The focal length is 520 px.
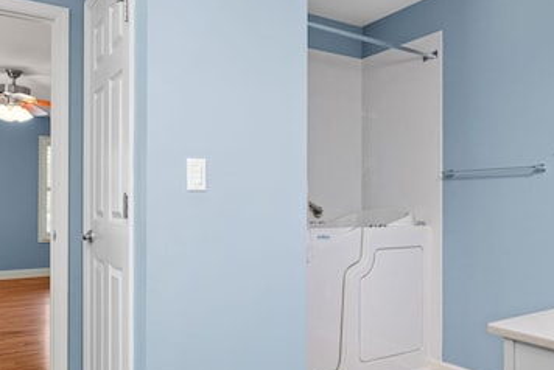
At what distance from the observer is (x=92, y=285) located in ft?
8.51

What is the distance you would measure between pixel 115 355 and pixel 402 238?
1.66 m

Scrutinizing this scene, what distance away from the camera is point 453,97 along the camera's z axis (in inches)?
117

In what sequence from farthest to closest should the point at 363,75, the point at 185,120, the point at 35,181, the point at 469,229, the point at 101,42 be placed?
1. the point at 35,181
2. the point at 363,75
3. the point at 469,229
4. the point at 101,42
5. the point at 185,120

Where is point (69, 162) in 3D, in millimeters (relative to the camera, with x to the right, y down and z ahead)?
(-1028, -110, 2776)

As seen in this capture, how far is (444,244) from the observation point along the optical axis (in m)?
3.01

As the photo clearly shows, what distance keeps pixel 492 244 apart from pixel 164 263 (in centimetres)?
180

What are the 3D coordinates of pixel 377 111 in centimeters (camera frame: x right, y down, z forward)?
(70, -51, 356)

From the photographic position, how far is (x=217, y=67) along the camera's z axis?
1.90 meters

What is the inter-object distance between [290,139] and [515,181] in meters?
1.34

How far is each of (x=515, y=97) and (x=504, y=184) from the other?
46cm

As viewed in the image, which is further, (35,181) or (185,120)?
(35,181)

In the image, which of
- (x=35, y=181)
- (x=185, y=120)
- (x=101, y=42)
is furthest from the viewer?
(x=35, y=181)

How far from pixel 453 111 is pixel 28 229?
682 centimetres

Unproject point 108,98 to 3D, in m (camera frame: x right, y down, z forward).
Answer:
(-0.69, -0.36, 2.30)

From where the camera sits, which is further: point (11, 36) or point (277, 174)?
point (11, 36)

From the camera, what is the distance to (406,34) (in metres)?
3.34

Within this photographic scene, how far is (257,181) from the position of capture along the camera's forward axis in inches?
77.1

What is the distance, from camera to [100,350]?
240 cm

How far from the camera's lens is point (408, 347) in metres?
2.98

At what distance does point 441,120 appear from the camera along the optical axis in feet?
10.0

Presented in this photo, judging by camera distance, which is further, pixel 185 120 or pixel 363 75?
pixel 363 75

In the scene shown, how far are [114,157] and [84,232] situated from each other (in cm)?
71
